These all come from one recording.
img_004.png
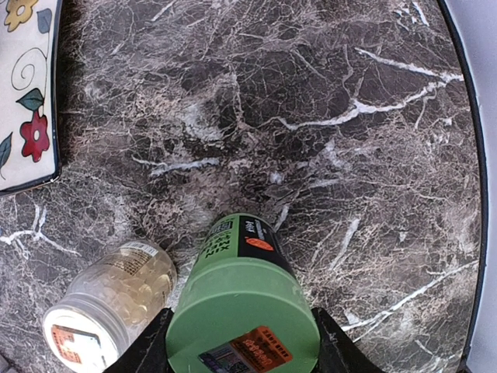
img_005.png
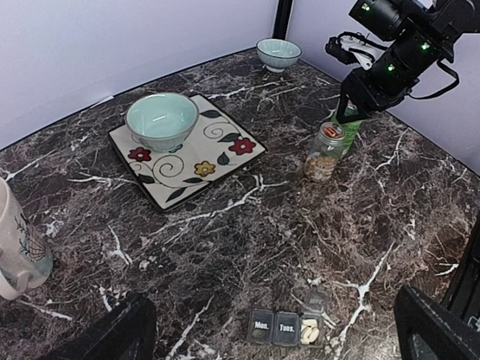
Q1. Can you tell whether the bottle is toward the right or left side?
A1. right

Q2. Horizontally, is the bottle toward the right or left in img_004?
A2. left

